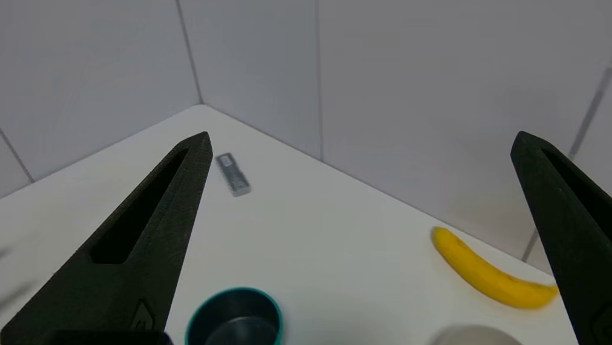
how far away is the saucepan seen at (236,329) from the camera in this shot Looks like 523 mm.
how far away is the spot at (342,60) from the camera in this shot Looks like 633 mm.
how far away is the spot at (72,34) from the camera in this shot Looks like 738 mm.
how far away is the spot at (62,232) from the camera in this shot Looks like 675 mm.
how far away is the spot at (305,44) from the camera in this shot Looks like 670 mm.
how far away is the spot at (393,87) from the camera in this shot Looks like 589 mm.
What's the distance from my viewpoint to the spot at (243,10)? It's roughly 736 mm from the lens.
